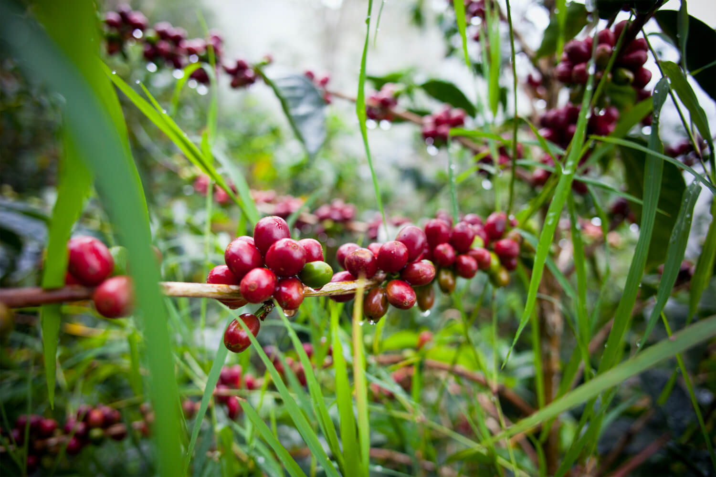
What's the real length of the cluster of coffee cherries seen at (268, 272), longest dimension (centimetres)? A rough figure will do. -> Roughly 5 cm at its longest.
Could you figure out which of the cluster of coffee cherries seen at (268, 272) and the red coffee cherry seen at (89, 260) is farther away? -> The cluster of coffee cherries lies farther out.
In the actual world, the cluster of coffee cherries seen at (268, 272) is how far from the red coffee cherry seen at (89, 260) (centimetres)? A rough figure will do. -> Looks like 6 cm.
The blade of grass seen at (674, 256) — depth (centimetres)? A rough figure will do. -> 18 cm from the camera.
